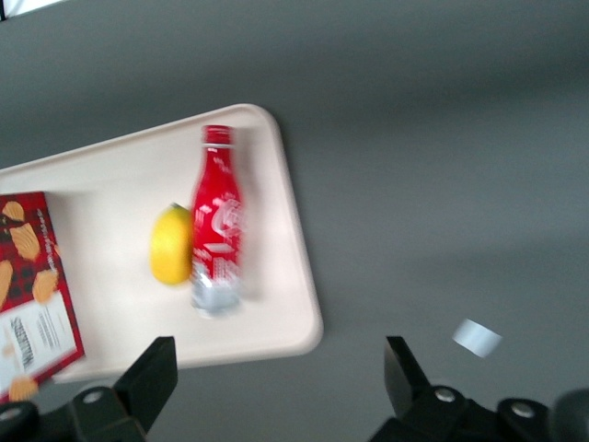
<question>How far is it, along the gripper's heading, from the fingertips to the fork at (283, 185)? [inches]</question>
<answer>I don't see any fork in this image.</answer>
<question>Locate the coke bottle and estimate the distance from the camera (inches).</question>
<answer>(217, 221), 13.6 in</answer>
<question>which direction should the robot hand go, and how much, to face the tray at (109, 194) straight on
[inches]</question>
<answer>8.2 in to the left, 2.0 in up</answer>
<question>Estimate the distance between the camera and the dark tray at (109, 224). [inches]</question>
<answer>I can't answer that: there isn't a dark tray in the photo.</answer>
